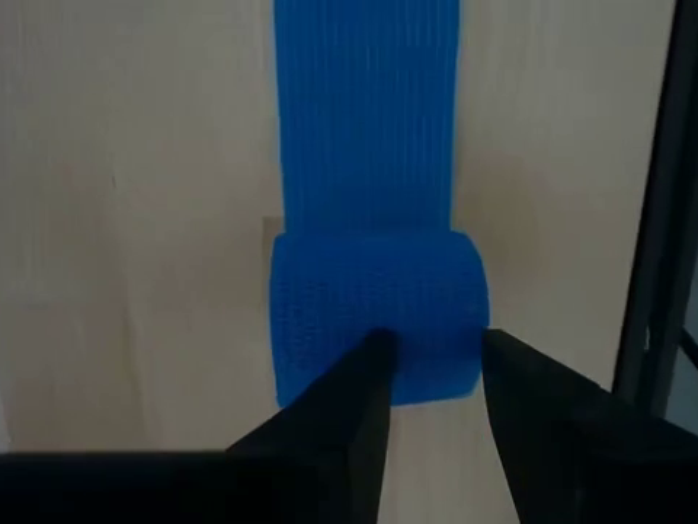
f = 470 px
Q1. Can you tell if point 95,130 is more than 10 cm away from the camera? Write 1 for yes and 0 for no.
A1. 1

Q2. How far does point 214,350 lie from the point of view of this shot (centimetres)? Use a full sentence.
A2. The range from the camera to point 214,350 is 16.6 cm.

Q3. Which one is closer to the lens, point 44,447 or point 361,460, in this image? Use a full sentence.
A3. From the camera's viewpoint, the closer of point 44,447 and point 361,460 is point 361,460.

